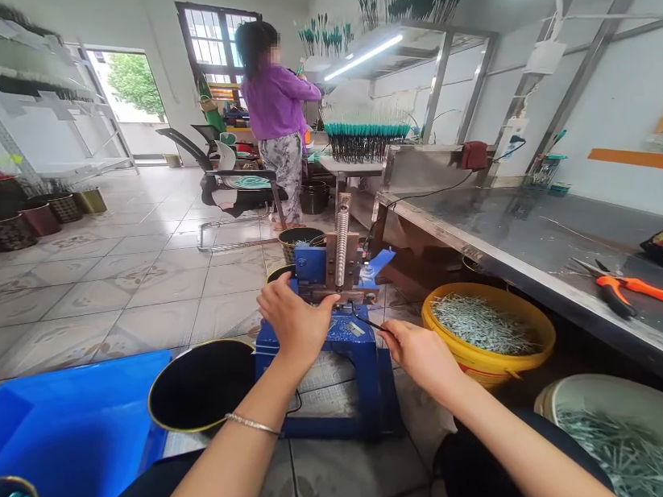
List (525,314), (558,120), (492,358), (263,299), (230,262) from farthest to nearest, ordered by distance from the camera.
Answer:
(230,262), (558,120), (525,314), (492,358), (263,299)

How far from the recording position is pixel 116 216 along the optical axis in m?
2.426

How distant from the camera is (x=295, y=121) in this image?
1492 millimetres

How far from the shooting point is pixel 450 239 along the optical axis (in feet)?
1.866

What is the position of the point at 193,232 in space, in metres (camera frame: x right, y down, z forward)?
(-1.065, -0.170, 1.991)

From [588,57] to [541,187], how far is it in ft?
1.742

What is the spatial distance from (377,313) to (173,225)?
1997mm

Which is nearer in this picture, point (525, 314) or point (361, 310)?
point (361, 310)

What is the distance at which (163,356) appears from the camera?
33.49 inches

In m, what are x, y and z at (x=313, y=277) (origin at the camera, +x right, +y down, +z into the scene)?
(-0.029, 0.061, 0.420)

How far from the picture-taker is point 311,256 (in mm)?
403

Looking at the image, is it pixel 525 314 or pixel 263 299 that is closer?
pixel 263 299

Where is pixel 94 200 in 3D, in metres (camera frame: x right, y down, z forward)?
(-2.268, -0.612, 2.434)

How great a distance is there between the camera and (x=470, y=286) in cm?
81.1

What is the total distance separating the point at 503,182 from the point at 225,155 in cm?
145.0

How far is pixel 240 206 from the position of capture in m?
1.602

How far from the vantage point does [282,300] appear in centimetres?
34.5

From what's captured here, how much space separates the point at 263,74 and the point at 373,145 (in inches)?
30.60

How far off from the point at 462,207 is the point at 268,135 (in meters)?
1.250

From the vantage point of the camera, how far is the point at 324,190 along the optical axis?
219.0 centimetres

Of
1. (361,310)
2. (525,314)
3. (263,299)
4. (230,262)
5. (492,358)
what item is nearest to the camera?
(263,299)

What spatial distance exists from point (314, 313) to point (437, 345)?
15.6 centimetres

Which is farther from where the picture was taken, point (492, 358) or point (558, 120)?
point (558, 120)
